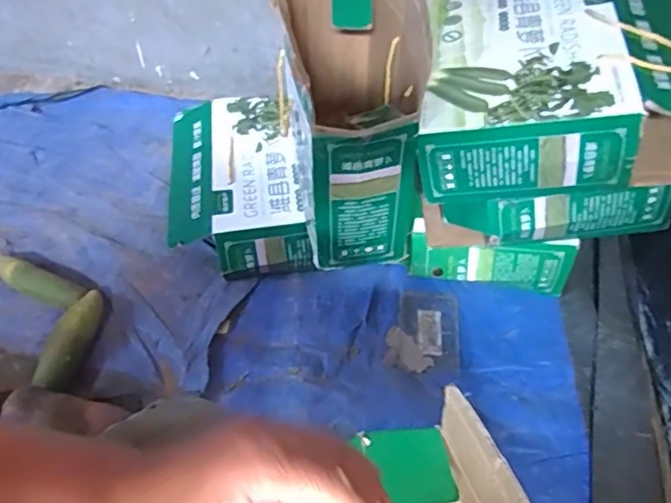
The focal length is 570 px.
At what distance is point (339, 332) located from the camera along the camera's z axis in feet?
3.080

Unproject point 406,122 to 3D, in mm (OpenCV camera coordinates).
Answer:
(82, -151, 670)

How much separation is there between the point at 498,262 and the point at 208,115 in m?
0.613

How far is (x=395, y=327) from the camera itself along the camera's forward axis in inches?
37.06

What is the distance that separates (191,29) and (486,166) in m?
0.797

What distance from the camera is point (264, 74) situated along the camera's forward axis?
1.284 m

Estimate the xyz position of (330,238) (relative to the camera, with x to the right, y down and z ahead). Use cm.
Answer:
(-0.8, -1.8, 80.1)

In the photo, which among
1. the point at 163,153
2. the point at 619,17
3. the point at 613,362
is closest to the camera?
the point at 619,17

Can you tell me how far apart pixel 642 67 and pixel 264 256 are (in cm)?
59.3

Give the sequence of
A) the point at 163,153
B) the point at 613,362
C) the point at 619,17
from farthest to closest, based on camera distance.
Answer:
the point at 163,153 > the point at 613,362 > the point at 619,17

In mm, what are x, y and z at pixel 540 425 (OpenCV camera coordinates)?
(298, 254, 839)

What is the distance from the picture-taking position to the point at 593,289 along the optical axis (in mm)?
958

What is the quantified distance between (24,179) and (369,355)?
789 mm

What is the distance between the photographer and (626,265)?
96.1cm

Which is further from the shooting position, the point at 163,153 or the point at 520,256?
the point at 163,153

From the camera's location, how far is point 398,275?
3.333 ft

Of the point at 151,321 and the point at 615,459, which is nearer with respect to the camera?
the point at 615,459

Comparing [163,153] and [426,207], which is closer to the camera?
[426,207]

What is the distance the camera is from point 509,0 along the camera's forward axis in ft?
2.853

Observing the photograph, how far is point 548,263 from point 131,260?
716 millimetres

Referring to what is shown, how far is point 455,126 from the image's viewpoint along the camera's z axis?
0.728m

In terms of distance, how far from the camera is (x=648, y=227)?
2.798 ft

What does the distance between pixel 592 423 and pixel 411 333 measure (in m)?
0.289
